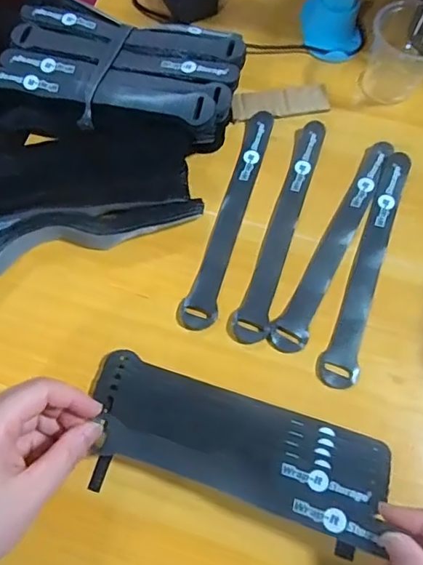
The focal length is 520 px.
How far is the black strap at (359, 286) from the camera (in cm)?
39.2
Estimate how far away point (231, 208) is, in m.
0.414
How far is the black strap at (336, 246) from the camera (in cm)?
40.3
